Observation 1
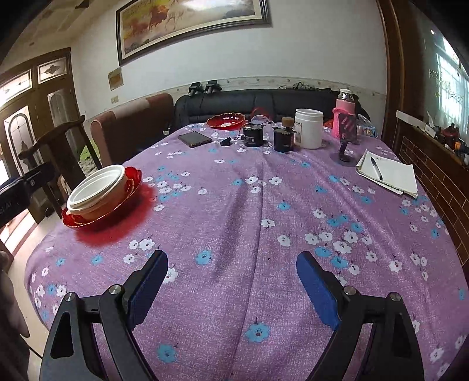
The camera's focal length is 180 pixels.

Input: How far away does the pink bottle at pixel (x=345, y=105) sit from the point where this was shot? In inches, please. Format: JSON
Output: {"answer_in": 17.4}
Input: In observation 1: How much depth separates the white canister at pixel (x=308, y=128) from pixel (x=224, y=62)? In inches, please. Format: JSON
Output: {"answer_in": 37.4}
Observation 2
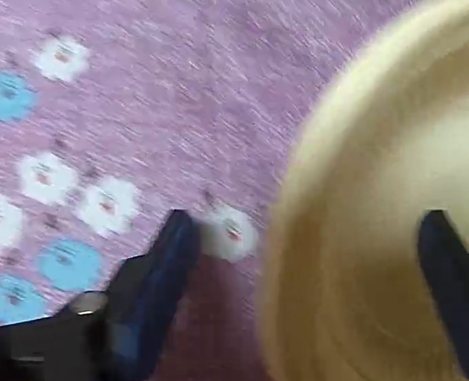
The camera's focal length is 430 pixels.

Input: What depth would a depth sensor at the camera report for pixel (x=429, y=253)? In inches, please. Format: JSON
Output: {"answer_in": 3.7}
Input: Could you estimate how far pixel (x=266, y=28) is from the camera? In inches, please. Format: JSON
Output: {"answer_in": 6.2}
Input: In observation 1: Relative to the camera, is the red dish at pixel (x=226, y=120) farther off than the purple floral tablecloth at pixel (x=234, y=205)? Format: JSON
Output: {"answer": true}
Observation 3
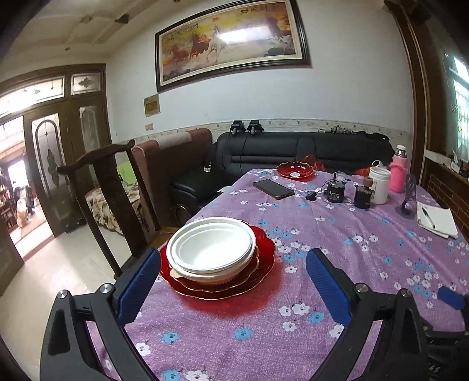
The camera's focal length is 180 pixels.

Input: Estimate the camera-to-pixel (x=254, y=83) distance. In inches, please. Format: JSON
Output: {"answer_in": 62.9}
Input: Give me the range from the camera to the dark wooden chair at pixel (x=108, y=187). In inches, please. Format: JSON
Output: {"answer_in": 25.1}
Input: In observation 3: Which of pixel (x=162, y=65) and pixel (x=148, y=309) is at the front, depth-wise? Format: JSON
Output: {"answer": "pixel (x=148, y=309)"}
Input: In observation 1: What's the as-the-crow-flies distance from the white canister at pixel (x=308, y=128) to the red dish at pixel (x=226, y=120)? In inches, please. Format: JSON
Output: {"answer_in": 16.4}
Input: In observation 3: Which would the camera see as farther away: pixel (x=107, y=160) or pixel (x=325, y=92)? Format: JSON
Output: {"answer": "pixel (x=325, y=92)"}
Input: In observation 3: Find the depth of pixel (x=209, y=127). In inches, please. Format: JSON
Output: {"answer_in": 78.1}
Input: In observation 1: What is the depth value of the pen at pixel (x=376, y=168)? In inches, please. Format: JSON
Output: {"answer_in": 13.4}
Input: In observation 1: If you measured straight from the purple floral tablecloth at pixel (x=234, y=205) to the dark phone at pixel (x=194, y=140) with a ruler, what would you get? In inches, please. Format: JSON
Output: {"answer_in": 15.1}
